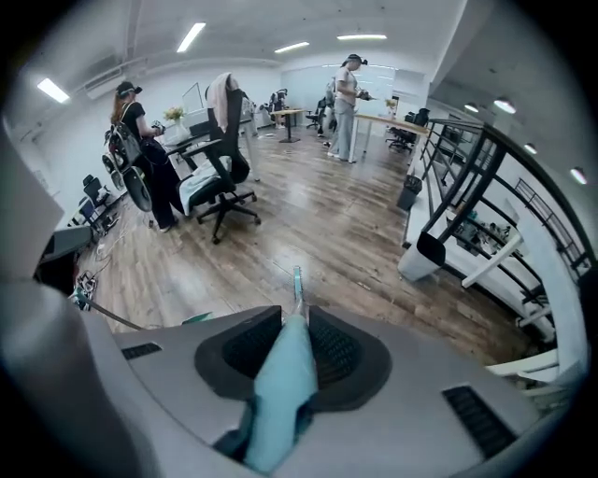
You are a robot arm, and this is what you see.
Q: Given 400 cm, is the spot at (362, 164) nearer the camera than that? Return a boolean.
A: true
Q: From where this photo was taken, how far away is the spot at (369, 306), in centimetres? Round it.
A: 74 cm
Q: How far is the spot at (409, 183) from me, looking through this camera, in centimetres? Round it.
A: 116 cm
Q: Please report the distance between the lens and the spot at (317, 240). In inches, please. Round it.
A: 43 in
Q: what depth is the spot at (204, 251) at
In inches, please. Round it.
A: 42 in
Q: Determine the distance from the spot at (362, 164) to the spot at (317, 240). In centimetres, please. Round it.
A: 179 cm
